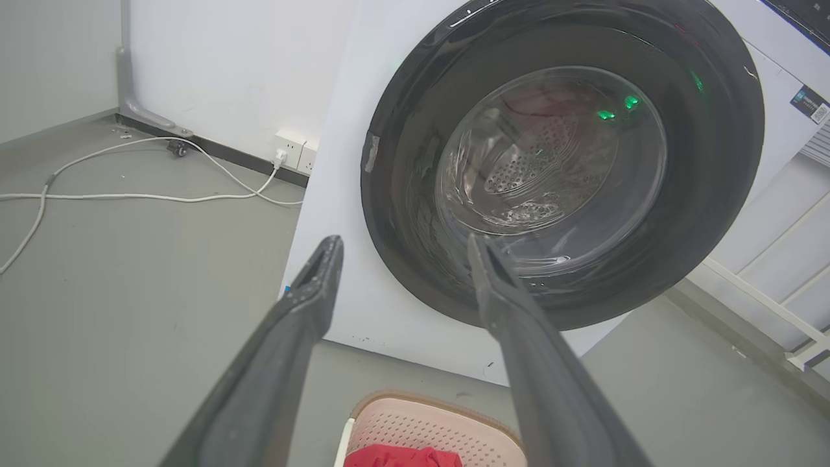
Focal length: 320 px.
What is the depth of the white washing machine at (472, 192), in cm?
41.6
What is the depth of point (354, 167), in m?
0.430
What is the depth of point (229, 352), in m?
0.577
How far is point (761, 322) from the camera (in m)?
1.310
